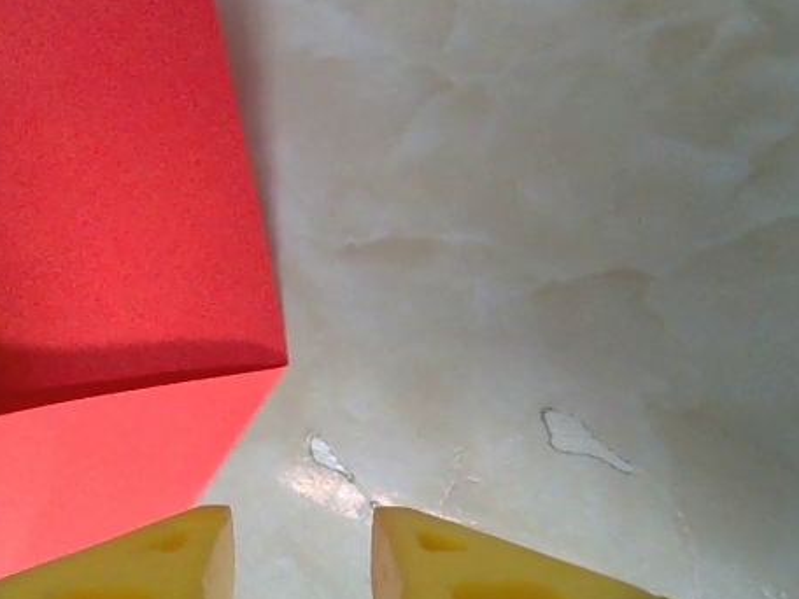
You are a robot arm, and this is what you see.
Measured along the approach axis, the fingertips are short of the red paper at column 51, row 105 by 8.4 centimeters.
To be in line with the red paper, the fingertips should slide 5.5 centimeters to the left.
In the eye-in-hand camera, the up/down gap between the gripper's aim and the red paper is 4.1 centimeters up.
